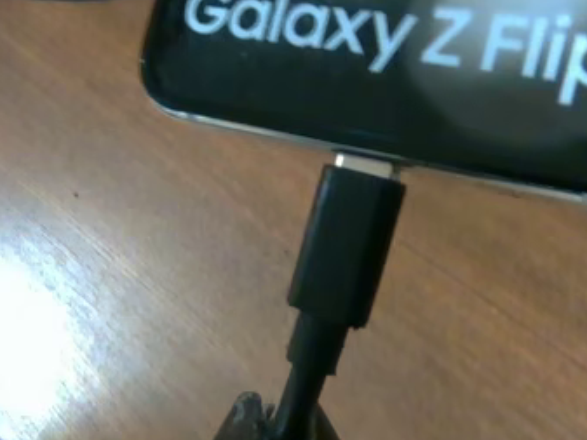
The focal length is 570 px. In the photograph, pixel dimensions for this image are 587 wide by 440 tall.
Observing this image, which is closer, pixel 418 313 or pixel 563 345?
pixel 563 345

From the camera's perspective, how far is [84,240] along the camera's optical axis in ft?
1.18

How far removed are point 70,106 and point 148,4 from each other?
9.3cm

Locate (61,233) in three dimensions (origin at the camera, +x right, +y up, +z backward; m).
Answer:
(-0.152, -0.009, -0.368)

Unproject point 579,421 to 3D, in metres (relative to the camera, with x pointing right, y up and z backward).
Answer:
(0.126, -0.089, -0.251)

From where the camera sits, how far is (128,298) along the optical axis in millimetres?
339

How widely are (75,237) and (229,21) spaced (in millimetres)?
320

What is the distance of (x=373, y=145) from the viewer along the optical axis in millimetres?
68

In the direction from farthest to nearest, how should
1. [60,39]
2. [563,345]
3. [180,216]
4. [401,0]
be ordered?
[60,39]
[180,216]
[563,345]
[401,0]

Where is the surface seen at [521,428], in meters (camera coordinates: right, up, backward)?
(0.103, -0.094, -0.257)

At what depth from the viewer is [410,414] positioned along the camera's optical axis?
10.73 inches

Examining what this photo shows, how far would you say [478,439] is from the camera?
0.855ft

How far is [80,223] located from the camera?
0.37m

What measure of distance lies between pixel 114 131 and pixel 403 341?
23.5 centimetres

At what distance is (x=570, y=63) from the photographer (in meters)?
0.06

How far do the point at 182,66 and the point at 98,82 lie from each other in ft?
1.16

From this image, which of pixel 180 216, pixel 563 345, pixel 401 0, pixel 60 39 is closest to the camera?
pixel 401 0

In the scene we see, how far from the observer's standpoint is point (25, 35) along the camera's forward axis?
17.14 inches

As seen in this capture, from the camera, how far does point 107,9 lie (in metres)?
0.42

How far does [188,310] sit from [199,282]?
1.7 cm
